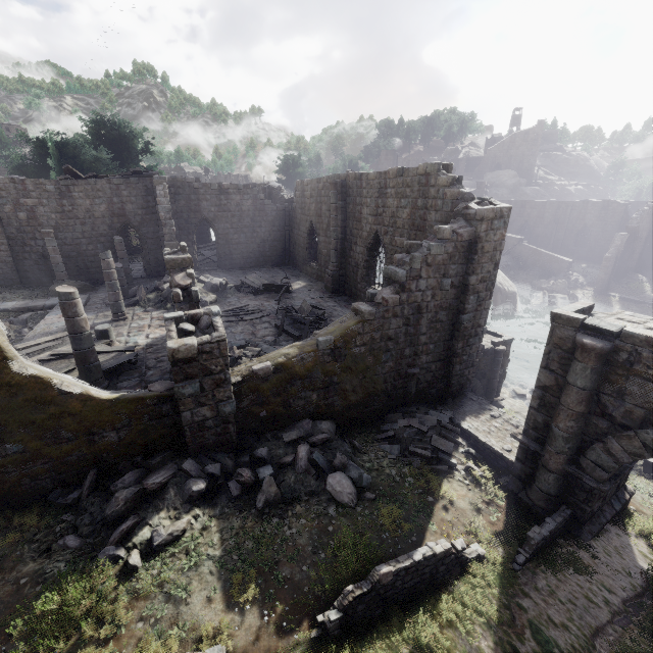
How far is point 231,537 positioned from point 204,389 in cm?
346

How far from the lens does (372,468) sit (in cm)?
991

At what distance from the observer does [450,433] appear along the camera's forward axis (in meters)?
11.4

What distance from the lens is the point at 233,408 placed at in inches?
352

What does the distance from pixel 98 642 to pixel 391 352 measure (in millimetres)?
9593

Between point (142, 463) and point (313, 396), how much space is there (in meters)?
5.01

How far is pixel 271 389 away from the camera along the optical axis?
380 inches

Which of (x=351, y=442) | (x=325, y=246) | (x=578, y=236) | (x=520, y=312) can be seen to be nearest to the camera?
(x=351, y=442)

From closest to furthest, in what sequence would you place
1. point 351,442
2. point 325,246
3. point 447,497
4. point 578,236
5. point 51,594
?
point 51,594, point 447,497, point 351,442, point 325,246, point 578,236

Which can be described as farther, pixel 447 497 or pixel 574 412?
pixel 447 497

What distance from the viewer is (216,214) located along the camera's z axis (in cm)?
2542

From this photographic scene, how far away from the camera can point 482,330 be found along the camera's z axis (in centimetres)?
1258

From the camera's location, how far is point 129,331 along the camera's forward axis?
48.9 feet

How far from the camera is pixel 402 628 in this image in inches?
234

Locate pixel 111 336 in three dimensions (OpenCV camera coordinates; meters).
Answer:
(-8.65, 0.39, 13.15)

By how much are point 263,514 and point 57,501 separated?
4.94m

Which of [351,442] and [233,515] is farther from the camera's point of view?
[351,442]

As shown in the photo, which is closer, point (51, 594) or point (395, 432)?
point (51, 594)

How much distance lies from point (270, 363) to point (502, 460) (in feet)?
26.0

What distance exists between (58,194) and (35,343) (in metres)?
14.3

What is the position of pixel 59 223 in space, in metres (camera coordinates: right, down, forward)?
(-17.65, -6.78, 21.59)

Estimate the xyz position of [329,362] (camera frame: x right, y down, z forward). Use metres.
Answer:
(0.08, 1.15, 10.40)

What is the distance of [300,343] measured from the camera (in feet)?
33.5
